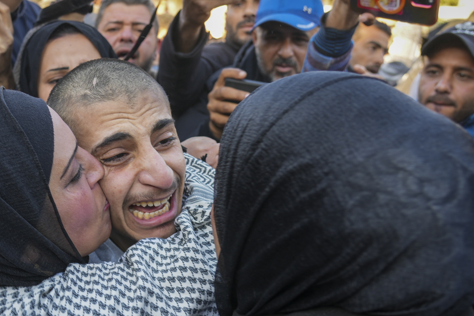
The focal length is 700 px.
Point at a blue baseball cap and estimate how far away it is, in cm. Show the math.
Location: (292, 7)
Edge pixels: (256, 11), (322, 6)
Span in pixels = sqrt((322 - 256)**2 + (11 - 6)**2) = 66 px
Real span ~ 16.1 cm
Depth = focal length * real span / span in pixels = 700 * 16.1 / 66 = 170.8 cm
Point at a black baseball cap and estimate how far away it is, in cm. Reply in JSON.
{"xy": [470, 42], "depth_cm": 162.9}
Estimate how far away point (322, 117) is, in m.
0.660
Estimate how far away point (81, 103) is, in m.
1.055
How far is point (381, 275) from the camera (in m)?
0.631
